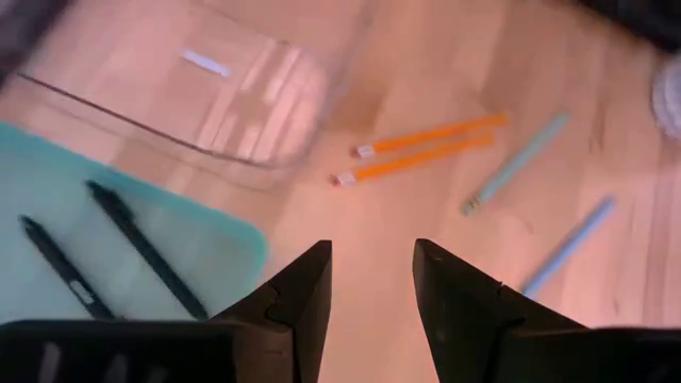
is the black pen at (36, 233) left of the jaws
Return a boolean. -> true
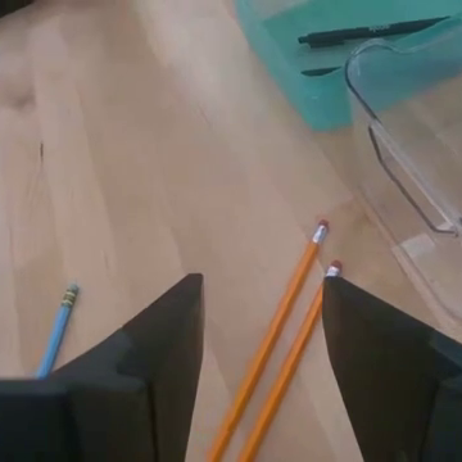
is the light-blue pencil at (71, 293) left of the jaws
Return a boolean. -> true
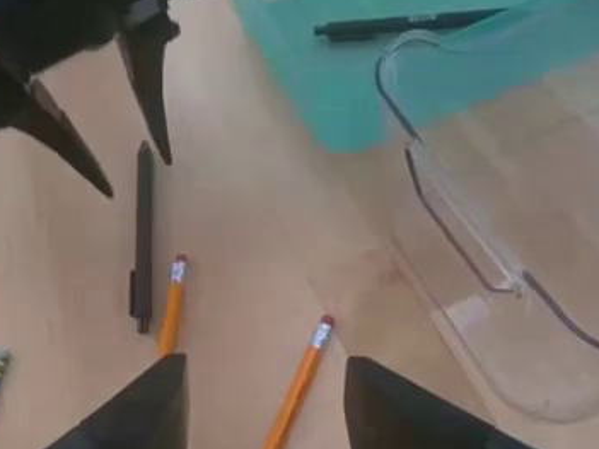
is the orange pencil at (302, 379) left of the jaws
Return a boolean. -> false
